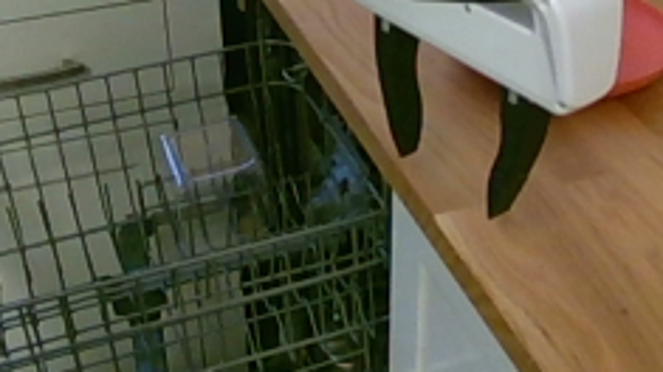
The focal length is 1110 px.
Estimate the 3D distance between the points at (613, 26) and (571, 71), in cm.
3.4
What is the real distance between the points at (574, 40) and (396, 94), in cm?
17.4
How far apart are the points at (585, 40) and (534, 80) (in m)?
0.038
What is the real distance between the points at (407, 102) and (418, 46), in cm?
3.8
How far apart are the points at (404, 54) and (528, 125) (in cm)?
9.9
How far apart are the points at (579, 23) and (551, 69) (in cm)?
2.9
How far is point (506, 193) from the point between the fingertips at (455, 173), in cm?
5.2
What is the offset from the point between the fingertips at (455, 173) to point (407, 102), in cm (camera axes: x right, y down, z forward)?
-3.0, -4.5, 0.5
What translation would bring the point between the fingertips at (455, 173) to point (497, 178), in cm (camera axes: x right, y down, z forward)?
2.0, 0.2, -5.1
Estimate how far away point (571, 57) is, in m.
0.553
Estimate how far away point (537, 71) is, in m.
0.575
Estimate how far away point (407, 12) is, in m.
0.650
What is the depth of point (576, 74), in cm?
56.0
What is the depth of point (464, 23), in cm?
61.1
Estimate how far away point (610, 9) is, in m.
0.560
